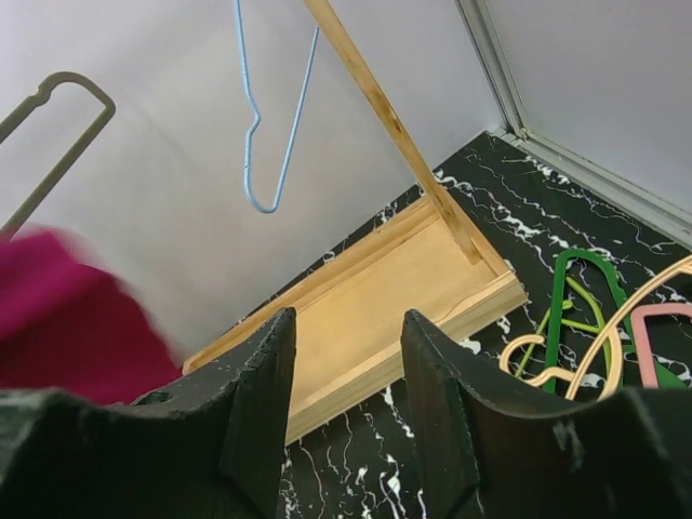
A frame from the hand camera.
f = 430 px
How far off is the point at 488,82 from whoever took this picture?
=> Around 730 mm
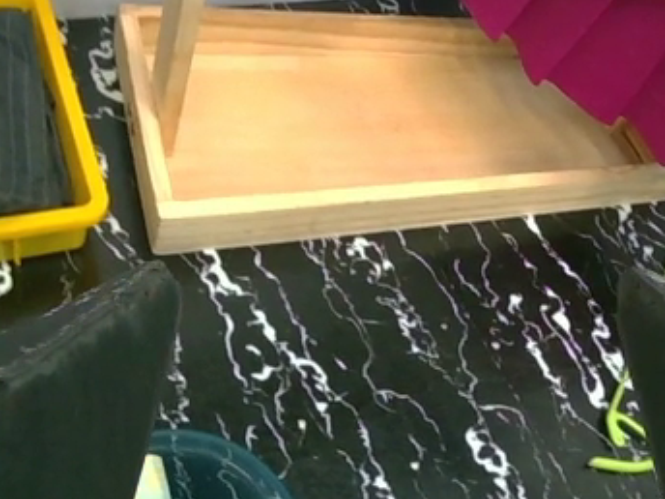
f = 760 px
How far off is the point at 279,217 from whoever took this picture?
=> Around 621 mm
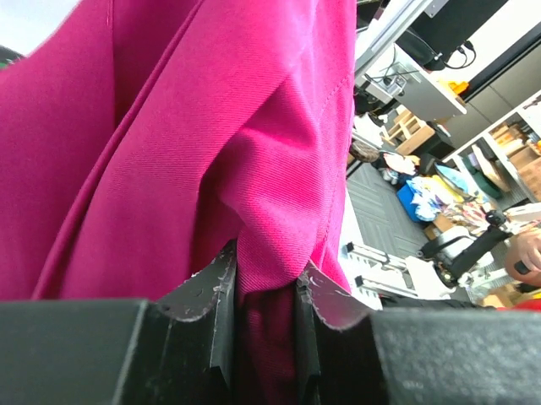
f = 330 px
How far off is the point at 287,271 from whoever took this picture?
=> Around 108 mm
